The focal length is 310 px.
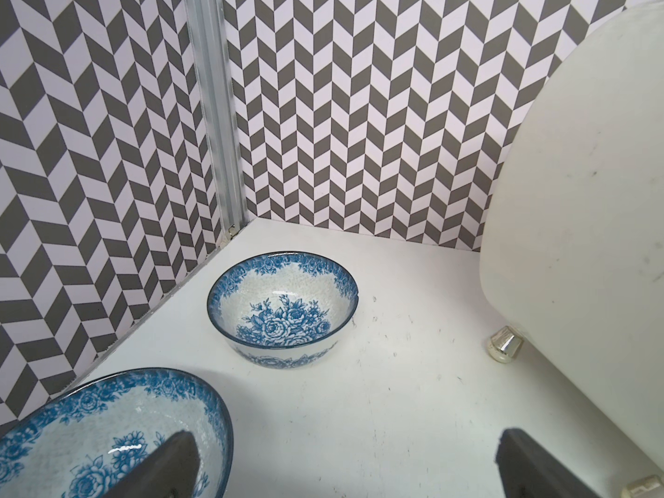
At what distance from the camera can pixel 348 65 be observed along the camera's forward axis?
1.323 feet

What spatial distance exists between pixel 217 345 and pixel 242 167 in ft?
0.969

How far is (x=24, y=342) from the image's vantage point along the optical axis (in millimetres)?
245

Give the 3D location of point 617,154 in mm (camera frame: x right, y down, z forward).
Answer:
(141, -44, 159)

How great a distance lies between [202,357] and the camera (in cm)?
27.5

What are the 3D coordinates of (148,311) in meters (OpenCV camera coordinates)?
(-0.220, 0.071, 0.370)

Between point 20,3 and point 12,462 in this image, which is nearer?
point 12,462

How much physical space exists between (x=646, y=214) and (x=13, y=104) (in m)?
0.387

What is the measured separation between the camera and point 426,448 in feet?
0.711

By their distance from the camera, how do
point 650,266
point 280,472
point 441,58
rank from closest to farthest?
1. point 650,266
2. point 280,472
3. point 441,58

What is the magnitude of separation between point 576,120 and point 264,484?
0.275m

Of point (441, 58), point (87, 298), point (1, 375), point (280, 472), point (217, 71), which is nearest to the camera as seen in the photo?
point (280, 472)

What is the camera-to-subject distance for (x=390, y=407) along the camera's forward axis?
0.242 m

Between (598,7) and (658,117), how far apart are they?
280mm

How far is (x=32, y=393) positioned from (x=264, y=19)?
1.452 ft

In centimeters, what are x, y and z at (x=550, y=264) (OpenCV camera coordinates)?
(13.2, 0.9, 19.2)

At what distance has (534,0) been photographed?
0.336 m

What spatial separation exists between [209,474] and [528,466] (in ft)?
0.591

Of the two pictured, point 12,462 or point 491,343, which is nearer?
point 12,462

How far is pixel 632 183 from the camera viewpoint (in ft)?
0.501

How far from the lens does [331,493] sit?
0.635 feet

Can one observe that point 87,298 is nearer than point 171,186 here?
Yes

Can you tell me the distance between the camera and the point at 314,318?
0.309 m
